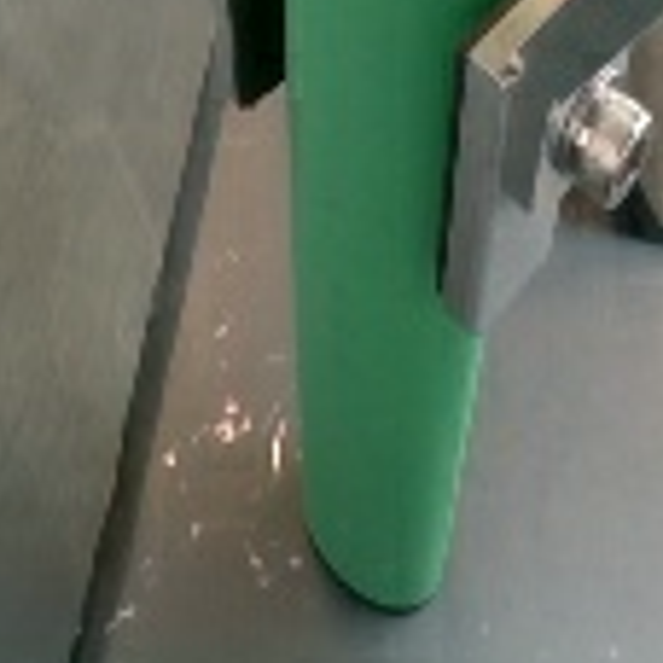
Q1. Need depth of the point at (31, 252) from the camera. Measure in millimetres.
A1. 232 millimetres.

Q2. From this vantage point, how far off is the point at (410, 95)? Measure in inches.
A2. 5.1 inches.

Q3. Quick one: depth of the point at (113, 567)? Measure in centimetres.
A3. 23.4 centimetres.

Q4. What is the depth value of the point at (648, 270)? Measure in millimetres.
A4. 280 millimetres.

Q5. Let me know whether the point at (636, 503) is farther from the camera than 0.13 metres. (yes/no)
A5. Yes.

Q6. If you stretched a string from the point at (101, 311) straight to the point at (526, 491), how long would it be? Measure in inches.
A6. 4.7 inches.

